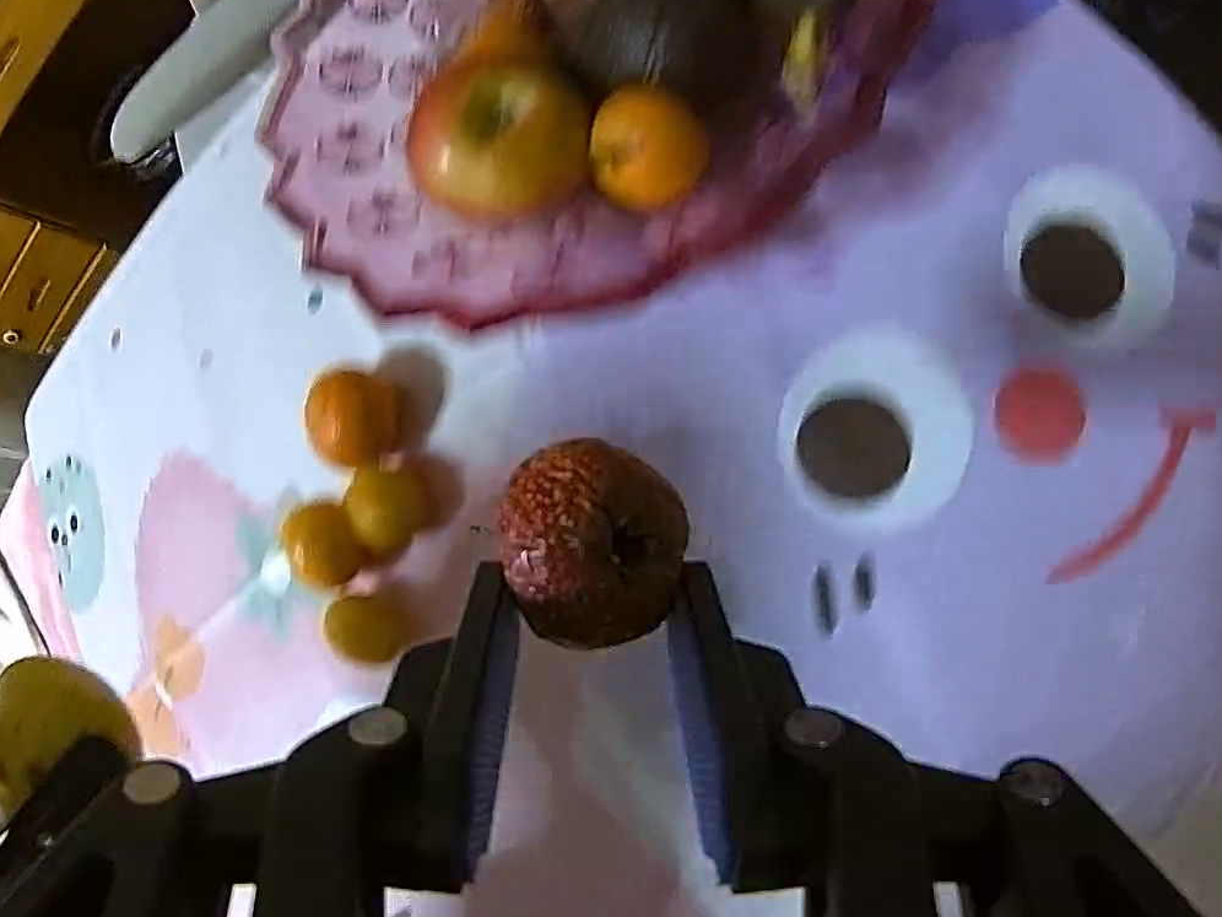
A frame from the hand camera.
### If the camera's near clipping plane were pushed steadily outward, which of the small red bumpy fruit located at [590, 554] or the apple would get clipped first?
the small red bumpy fruit

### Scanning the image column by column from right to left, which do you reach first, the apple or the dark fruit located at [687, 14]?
the dark fruit

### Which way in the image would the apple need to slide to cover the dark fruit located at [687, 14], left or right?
right

